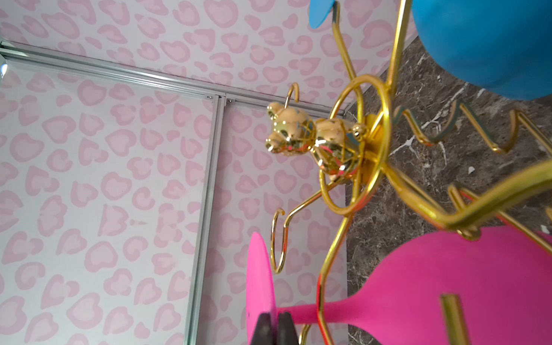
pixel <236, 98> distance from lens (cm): 77.1
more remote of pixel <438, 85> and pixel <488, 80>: pixel <438, 85>
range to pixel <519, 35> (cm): 14.8
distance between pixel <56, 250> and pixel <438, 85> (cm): 88.6
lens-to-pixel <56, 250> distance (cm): 59.1
